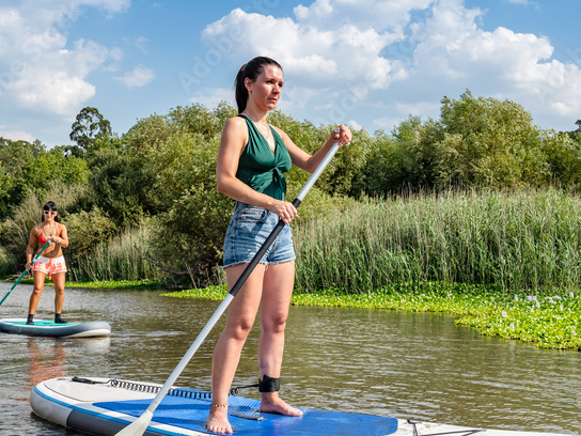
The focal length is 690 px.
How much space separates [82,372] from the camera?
7.28m

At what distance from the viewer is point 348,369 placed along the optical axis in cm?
747

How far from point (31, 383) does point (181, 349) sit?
2611 millimetres

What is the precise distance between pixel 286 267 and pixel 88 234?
3074cm

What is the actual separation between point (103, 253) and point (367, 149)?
51.9 feet

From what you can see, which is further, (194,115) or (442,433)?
(194,115)

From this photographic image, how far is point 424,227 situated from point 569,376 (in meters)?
11.1

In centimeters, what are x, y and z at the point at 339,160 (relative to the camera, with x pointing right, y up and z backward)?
(265, 308, -3758)

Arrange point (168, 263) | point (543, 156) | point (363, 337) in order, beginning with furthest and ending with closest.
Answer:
point (543, 156) > point (168, 263) > point (363, 337)

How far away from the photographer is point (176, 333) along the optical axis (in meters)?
10.9

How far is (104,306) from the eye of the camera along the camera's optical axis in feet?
56.3

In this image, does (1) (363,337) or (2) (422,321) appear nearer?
(1) (363,337)

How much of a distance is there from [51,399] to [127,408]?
2.34ft

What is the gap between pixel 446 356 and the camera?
8.34 meters

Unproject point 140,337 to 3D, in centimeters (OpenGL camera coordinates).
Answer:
(-229, -183, -1056)

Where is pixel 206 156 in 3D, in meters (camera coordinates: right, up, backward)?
(-2.90, 2.12, -24.13)

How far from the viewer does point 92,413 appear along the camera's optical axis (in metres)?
4.66

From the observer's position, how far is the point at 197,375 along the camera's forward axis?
7138mm

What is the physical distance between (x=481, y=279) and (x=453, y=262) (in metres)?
0.80

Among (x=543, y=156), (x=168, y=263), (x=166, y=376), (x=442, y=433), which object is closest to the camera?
(x=442, y=433)

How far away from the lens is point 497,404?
18.5 feet

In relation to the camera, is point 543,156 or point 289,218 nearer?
point 289,218

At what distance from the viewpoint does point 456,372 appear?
7220 mm
